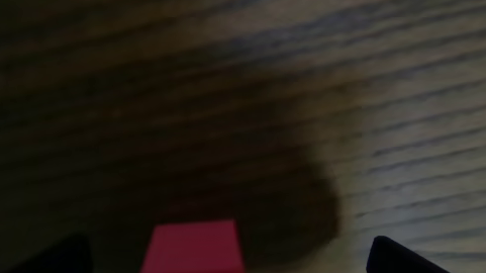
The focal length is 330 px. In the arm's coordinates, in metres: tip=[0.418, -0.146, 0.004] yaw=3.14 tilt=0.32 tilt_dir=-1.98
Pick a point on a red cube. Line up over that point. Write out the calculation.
Red cube: at (192, 268)
Spot straight below the gripper: (226, 256)
Offset right in the picture ≈ -0.009 m
Offset up in the picture ≈ 0.006 m (measured parallel to the ground, though from here the point appears below the landing spot)
Picture right, in the arm's axes = (cos(yaw), sin(yaw)) = (cos(3.14), sin(3.14)) = (-1.000, 0.002)
Picture up, in the arm's axes = (-sin(yaw), cos(yaw)) = (-0.002, -1.000)
Move = offset right · picture right + offset up · picture up = -0.009 · (-1.000, 0.002) + 0.006 · (-0.002, -1.000) = (0.009, -0.006) m
Target = tip + move = (0.418, -0.146) + (0.009, -0.006) = (0.427, -0.152) m
Length of the move = √(0.009² + (-0.006)²) = 0.011 m
Lined up to begin with (within 0.02 m)? 0.011 < 0.02, so yes
